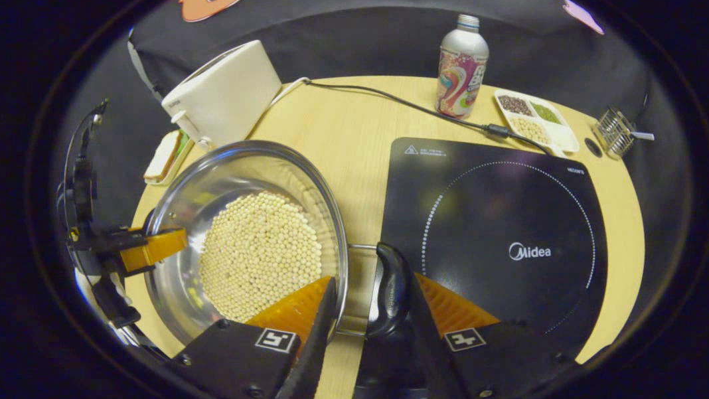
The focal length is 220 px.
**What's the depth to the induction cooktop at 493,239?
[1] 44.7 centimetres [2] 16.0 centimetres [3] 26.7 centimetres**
[2]

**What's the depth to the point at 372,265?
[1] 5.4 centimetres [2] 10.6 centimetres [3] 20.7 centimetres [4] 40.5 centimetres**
[3]

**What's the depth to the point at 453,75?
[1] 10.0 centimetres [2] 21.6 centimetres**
[2]

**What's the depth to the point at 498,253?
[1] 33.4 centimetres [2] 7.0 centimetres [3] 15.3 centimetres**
[3]

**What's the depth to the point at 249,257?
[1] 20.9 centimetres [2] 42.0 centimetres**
[1]

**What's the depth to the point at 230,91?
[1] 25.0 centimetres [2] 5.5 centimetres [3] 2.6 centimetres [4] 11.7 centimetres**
[1]

